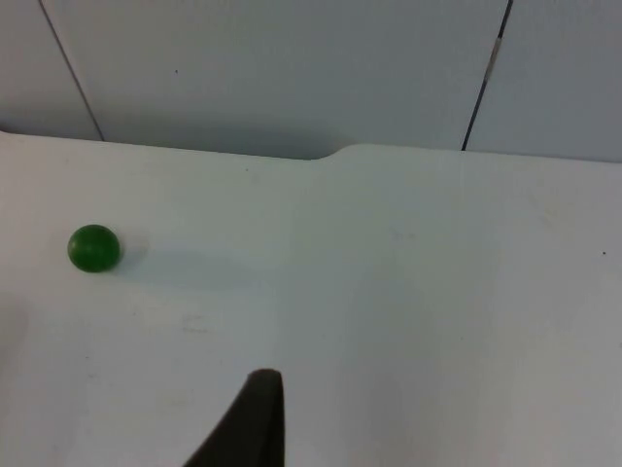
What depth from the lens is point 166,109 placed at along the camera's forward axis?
62.5 cm

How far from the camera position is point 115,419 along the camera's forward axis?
47.9 centimetres

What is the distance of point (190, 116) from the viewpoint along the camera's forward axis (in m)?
0.629

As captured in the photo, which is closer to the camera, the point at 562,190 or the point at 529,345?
the point at 529,345

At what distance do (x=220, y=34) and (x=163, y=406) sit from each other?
0.326 m

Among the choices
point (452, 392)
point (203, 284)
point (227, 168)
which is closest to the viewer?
point (452, 392)

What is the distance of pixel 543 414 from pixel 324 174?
30.4 cm

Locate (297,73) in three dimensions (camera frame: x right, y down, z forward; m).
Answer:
(-0.011, -0.167, 0.560)

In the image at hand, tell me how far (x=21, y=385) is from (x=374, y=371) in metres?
0.294

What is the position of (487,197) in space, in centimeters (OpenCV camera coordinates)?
(17.7, -5.3, 59.3)

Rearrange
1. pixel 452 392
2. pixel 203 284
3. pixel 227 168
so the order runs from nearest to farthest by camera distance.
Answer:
pixel 452 392, pixel 203 284, pixel 227 168

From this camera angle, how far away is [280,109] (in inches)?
23.76

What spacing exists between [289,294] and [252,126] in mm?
200

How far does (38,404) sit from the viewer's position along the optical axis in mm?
488

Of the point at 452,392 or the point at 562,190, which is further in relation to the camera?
the point at 562,190

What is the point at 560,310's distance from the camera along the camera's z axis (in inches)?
20.58

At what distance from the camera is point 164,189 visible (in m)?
0.607

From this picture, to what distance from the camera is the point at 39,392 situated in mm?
494

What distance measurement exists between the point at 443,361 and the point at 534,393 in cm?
7.4

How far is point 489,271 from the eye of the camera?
546 millimetres

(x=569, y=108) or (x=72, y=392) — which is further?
(x=569, y=108)

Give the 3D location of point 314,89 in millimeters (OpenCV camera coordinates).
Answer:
(4, -156, 575)

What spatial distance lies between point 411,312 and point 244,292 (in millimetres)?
152
